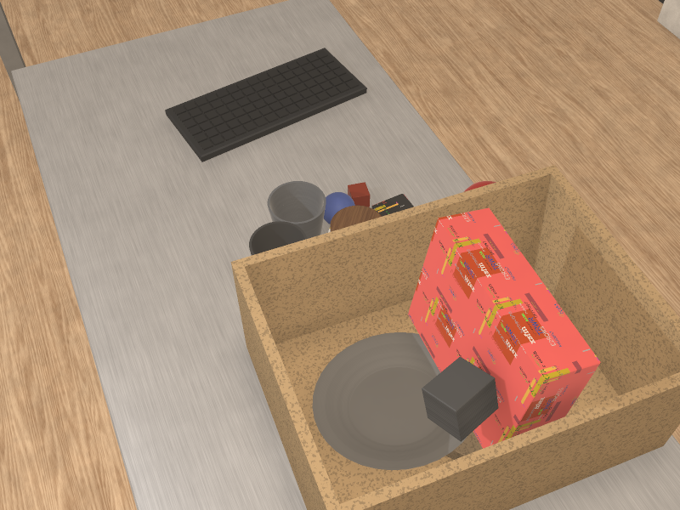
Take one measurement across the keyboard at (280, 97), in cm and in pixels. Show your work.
Real size ≈ 29.8 cm
Opposite edges: (183, 136), (348, 70)
Size in pixels = √((348 - 183)² + (136 - 70)²) = 178 px
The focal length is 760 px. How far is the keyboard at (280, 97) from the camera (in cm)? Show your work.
Distance = focal length × real size / size in pixels = 760 × 29.8 / 178 = 127.2 cm
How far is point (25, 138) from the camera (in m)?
2.353
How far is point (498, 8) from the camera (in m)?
2.787
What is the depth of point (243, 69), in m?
1.295
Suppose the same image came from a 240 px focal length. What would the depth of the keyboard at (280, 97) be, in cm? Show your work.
Distance = focal length × real size / size in pixels = 240 × 29.8 / 178 = 40.2 cm
